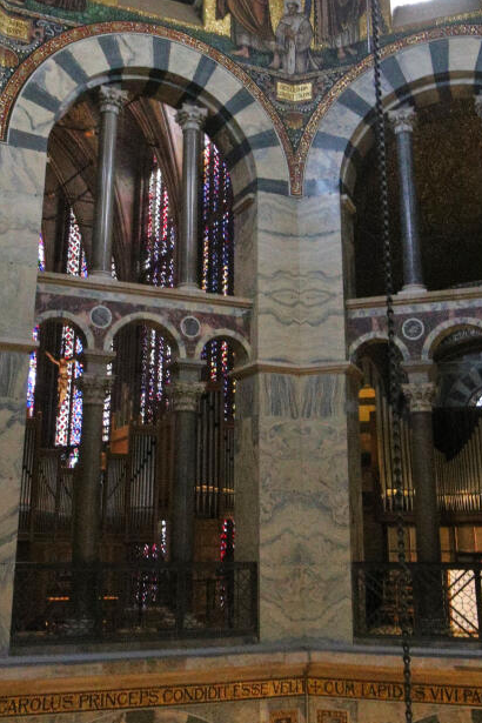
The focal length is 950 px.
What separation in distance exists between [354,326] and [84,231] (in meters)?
12.8

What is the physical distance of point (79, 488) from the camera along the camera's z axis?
41.2ft

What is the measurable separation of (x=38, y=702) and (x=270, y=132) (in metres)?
8.30

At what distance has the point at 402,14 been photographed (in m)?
14.1

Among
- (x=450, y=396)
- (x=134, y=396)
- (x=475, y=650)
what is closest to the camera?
(x=475, y=650)

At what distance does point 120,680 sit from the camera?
11.0 m

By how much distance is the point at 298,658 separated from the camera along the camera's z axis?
39.2 feet

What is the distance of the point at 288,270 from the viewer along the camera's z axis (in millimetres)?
13584

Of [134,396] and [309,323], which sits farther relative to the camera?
[134,396]

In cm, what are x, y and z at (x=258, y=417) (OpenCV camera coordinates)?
(23, 73, 1294)

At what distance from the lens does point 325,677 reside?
12111 mm

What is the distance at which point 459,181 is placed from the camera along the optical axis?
55.4 feet

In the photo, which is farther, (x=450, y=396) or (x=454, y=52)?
(x=450, y=396)

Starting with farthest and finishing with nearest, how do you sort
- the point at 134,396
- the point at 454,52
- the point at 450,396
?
the point at 134,396 > the point at 450,396 > the point at 454,52

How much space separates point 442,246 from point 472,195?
3.43 ft

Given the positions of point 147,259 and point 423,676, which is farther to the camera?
point 147,259

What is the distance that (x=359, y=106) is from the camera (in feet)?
45.8

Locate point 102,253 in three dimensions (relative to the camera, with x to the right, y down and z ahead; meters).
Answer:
(-1.89, -1.51, 12.93)

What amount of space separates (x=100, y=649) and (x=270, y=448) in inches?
133

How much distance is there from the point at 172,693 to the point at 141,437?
10.5 metres

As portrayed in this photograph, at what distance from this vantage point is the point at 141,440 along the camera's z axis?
71.0 feet

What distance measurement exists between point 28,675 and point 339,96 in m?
8.98

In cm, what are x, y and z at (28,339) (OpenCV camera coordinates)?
(-261, -30, 1170)
